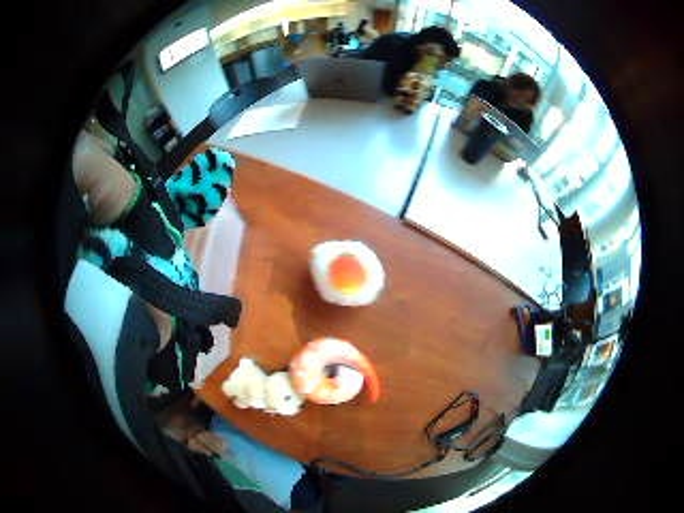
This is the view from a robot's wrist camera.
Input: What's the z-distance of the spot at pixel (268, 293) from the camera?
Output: roughly 27.2 cm
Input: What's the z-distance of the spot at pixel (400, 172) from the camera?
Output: roughly 38.7 cm
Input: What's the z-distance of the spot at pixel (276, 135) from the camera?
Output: roughly 42.4 cm
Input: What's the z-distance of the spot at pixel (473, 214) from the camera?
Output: roughly 33.4 cm
